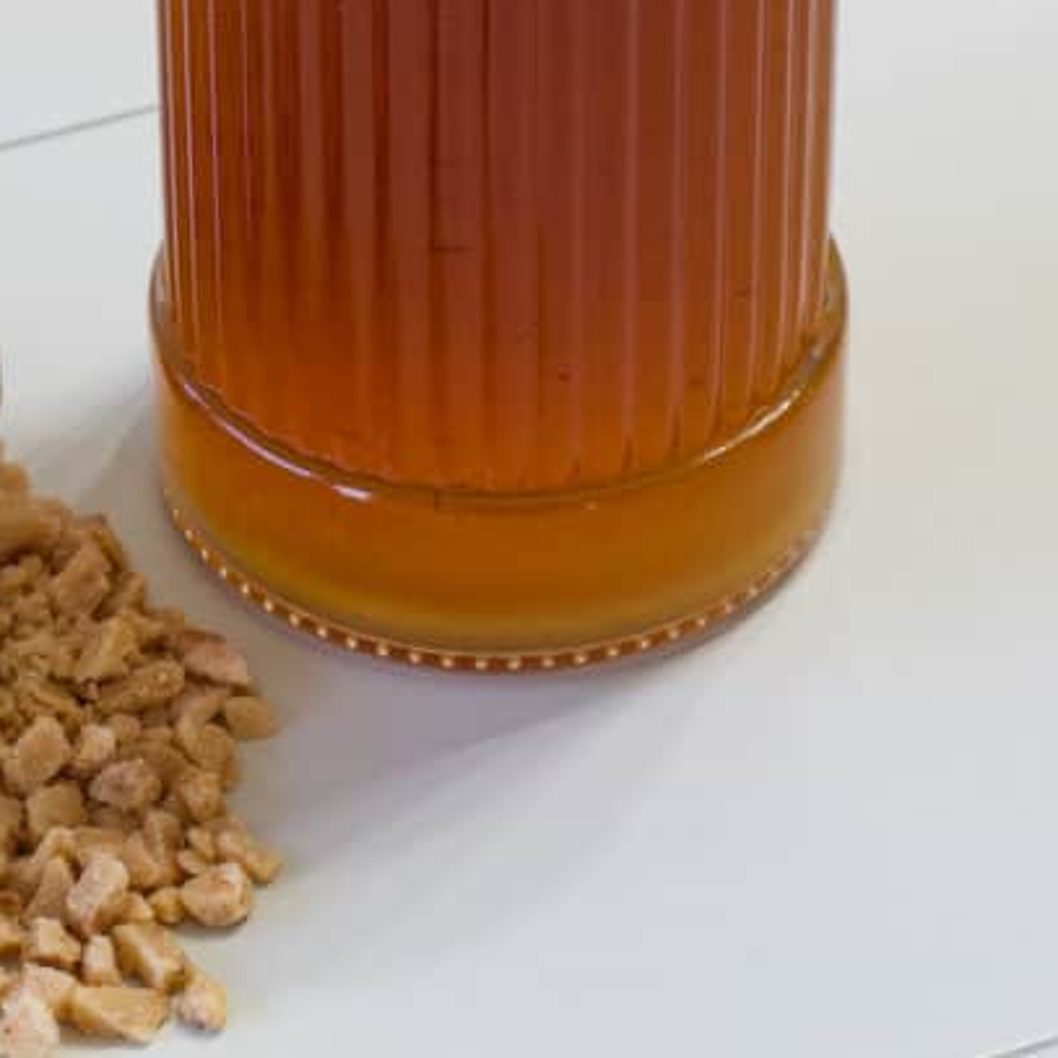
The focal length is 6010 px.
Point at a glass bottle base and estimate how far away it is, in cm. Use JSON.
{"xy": [513, 536], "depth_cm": 64.1}
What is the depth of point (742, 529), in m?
0.650
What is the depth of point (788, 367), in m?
0.650
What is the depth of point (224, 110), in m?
0.629
